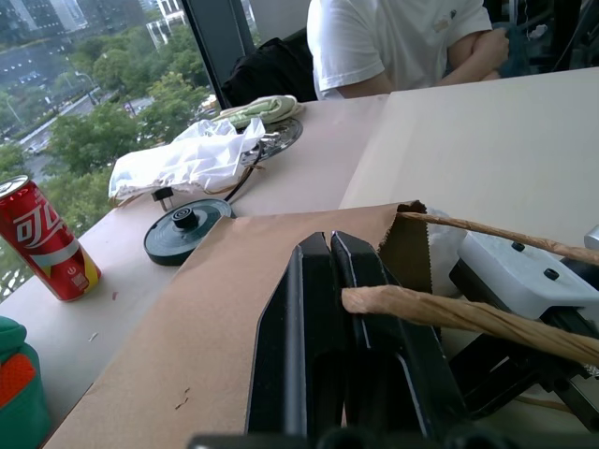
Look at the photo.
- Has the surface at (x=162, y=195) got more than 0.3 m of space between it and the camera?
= yes
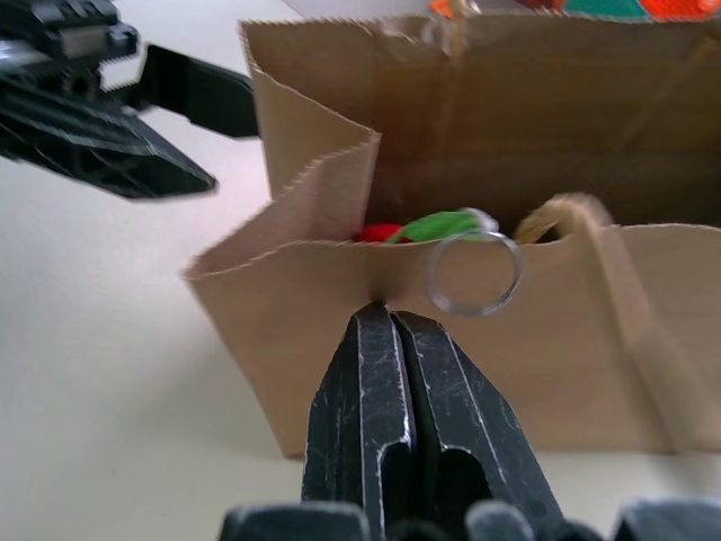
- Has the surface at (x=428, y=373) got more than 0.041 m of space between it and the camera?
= yes
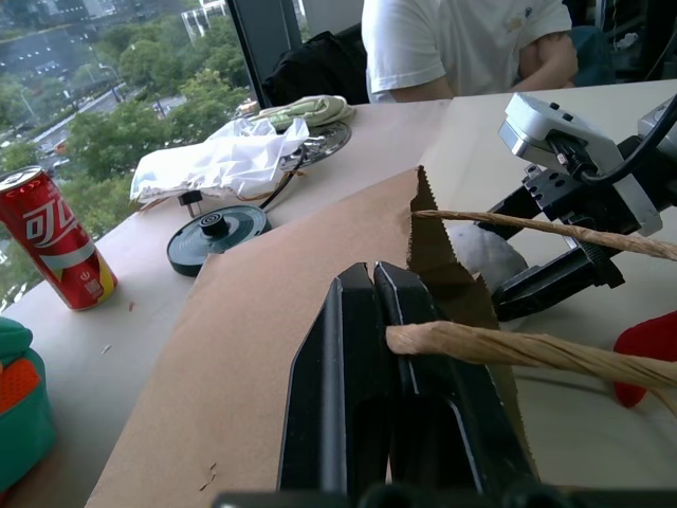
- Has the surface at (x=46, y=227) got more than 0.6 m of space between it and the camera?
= no
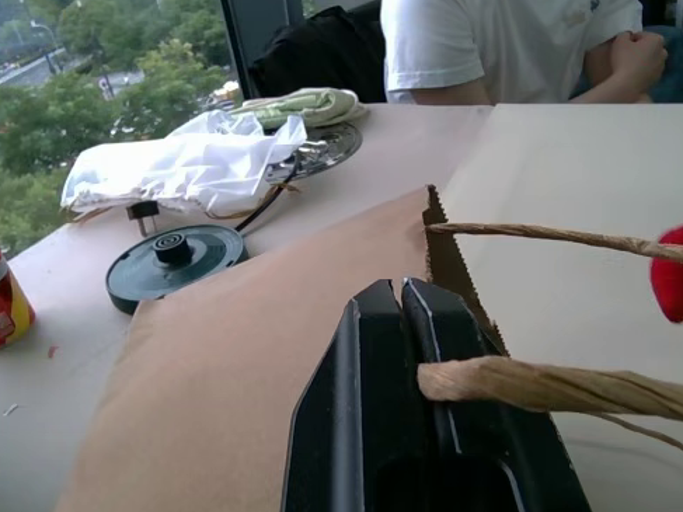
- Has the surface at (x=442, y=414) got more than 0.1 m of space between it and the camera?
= no
